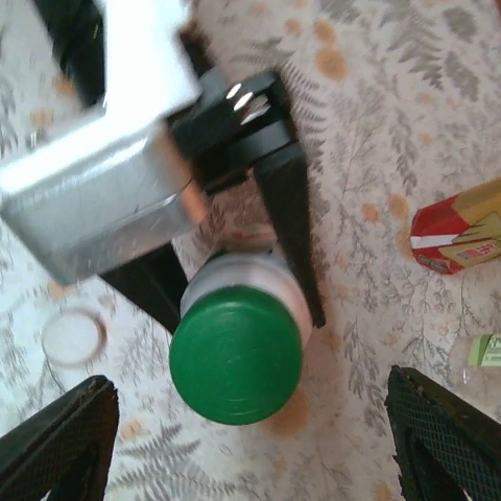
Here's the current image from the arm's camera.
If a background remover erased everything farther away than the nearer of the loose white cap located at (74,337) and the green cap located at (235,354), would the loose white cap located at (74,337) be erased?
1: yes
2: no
1: yes

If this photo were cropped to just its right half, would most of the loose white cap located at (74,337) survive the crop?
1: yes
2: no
2: no

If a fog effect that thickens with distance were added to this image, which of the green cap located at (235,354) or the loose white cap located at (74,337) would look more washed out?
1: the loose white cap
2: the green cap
1: the loose white cap

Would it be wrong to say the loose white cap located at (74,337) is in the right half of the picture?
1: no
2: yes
2: yes

